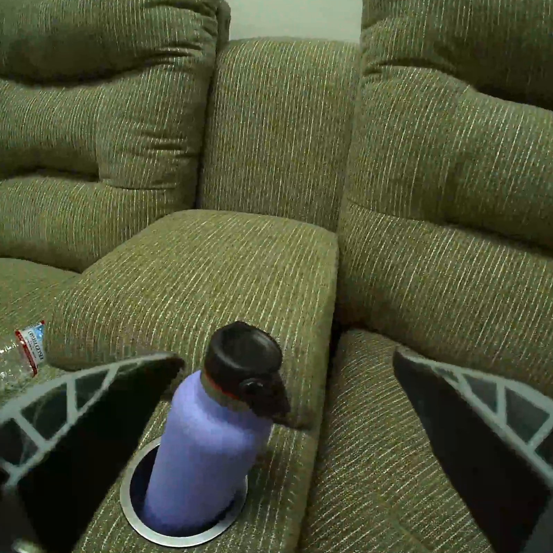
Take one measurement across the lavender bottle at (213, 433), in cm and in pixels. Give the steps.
Real size ~ 6.6 cm
Opposite edges: (171, 407), (255, 459)
Size in the image = sqrt((255 - 171)**2 + (459 - 407)**2) = 99 px
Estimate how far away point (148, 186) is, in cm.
60.7
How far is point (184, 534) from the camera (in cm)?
24.0
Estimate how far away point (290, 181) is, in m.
0.655
